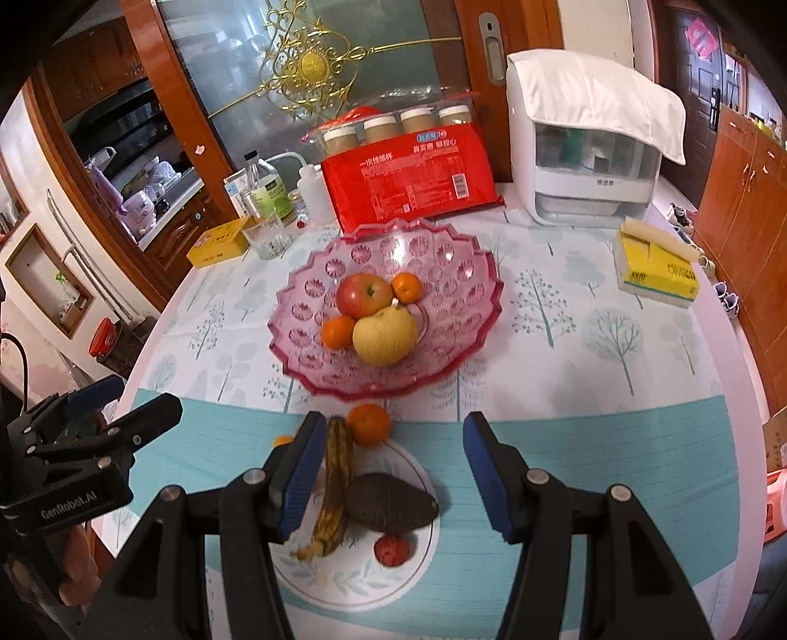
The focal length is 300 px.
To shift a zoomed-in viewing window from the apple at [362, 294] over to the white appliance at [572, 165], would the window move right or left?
Right
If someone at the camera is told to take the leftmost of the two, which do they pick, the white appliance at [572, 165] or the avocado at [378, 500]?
The avocado
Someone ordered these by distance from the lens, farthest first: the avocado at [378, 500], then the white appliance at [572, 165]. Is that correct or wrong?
Wrong
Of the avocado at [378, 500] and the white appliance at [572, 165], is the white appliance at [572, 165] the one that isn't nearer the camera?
Yes
